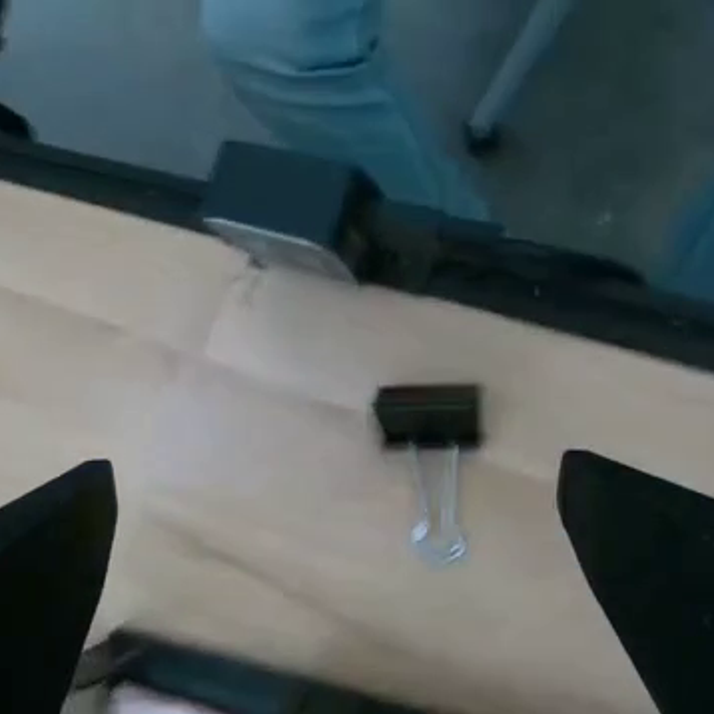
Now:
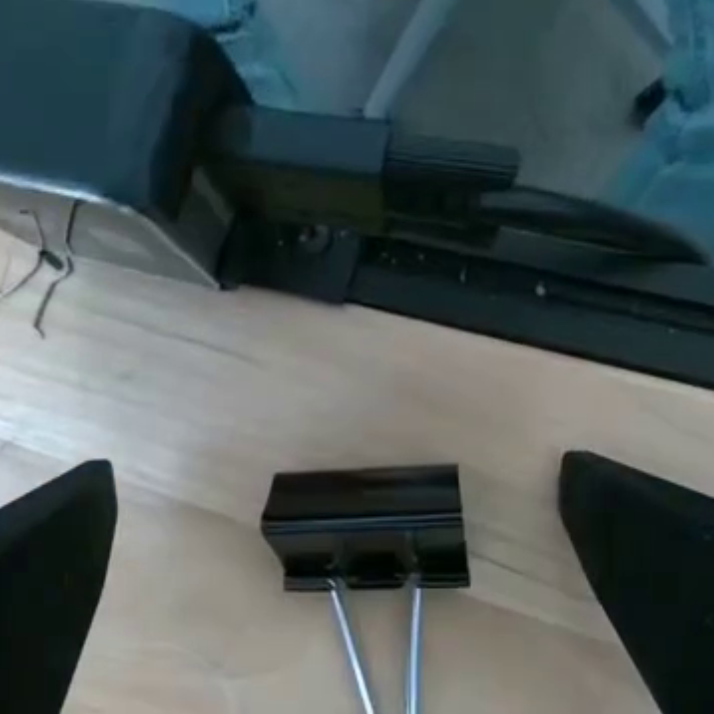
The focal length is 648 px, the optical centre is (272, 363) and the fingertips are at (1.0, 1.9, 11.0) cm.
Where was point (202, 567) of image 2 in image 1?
[333, 438]
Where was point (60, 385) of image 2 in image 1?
[258, 335]
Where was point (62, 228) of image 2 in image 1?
[278, 252]
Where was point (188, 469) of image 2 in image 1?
[328, 383]
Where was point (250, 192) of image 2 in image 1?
[375, 236]
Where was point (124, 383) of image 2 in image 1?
[295, 334]
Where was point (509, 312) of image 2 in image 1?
[516, 301]
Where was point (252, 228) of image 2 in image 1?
[374, 252]
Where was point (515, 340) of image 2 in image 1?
[518, 317]
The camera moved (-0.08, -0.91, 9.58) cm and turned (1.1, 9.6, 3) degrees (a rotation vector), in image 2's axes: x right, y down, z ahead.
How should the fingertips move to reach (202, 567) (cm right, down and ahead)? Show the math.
In image 1: (333, 438)
Lens distortion: small
Without the rotation = (333, 438) rotated by (-1.1, -9.6, -3) degrees = (228, 450)
Disparity in y = 450 - 567 = -117 px
Pixels from centre = 450 - 363 = 87 px
Depth = (focal length · move down - pixels from centre · move ahead) / disparity = (648 · (-0.91) - 87 · 9.58) / (-117) = (-589.68 - 833.46) / (-117) = -1423.14 / (-117) = 12.2 cm
Right of the camera = (x - centre x) · depth / focal length = (202 - 272) · 12.2 / 648 = -1.3 cm
Down from the camera = (y - centre y) · depth / focal length = (567 - 363) · 12.2 / 648 = 3.8 cm
From the fingertips = (right, down, depth) - fingertips = (-1.3, 3.8, 12.2) - (1.0, 1.9, 11.0) = (-2.3, 1.9, 1.2) cm
If I closed now, would that point be between the fingertips? no
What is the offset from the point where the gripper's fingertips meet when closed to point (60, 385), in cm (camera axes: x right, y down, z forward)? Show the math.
In image 1: (258, 335)
Lens distortion: small
Without the rotation = (258, 335) rotated by (-1.1, -9.6, -3) degrees = (147, 351)
Disparity in x = 147 - 60 = 87 px
Pixels from centre = 147 - 272 = -125 px
Depth = (focal length · move right - pixels from centre · move ahead) / disparity = (648 · (-0.08) - (-125) · 9.58) / 87 = (-51.84 - (-1197.5)) / 87 = 1145.66 / 87 = 13.2 cm
Right of the camera = (x - centre x) · depth / focal length = (60 - 272) · 13.2 / 648 = -4.3 cm
Down from the camera = (y - centre y) · depth / focal length = (385 - 363) · 13.2 / 648 = 0.4 cm
From the fingertips = (right, down, depth) - fingertips = (-4.3, 0.4, 13.2) - (1.0, 1.9, 11.0) = (-5.3, -1.5, 2.2) cm
If I closed now, would that point be between the fingertips? no
